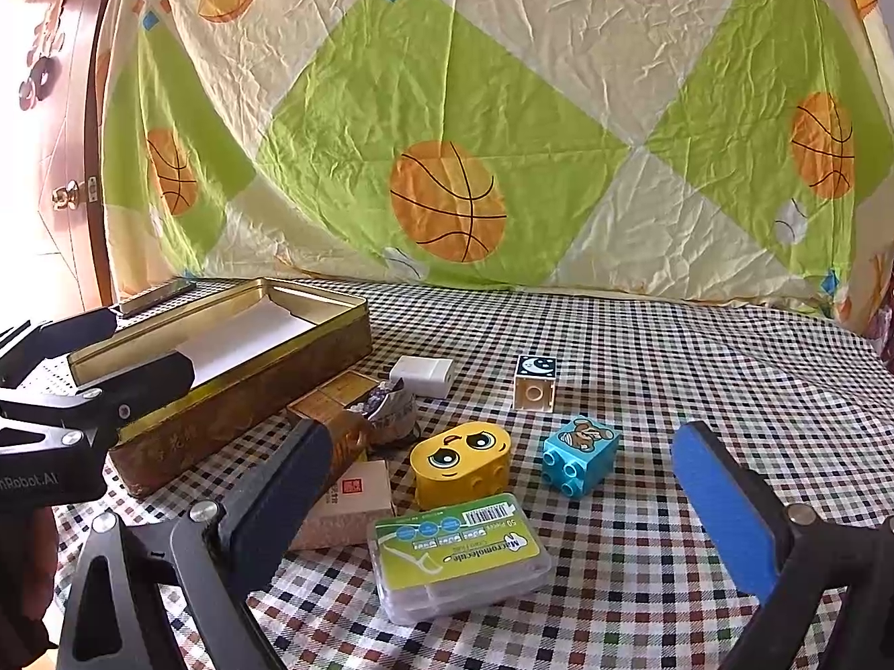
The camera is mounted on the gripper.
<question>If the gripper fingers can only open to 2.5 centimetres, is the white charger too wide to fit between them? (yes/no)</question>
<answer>Yes</answer>
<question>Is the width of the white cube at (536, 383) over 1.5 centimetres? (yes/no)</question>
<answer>Yes</answer>
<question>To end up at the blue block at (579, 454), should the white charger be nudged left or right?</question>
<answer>right</answer>
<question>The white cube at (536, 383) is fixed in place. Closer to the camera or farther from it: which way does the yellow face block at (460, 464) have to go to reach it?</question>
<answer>farther</answer>
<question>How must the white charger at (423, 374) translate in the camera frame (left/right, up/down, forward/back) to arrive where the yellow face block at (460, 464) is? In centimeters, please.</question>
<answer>4.0 right, 3.0 down, 11.0 back</answer>
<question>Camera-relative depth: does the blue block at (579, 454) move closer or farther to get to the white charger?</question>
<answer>farther</answer>
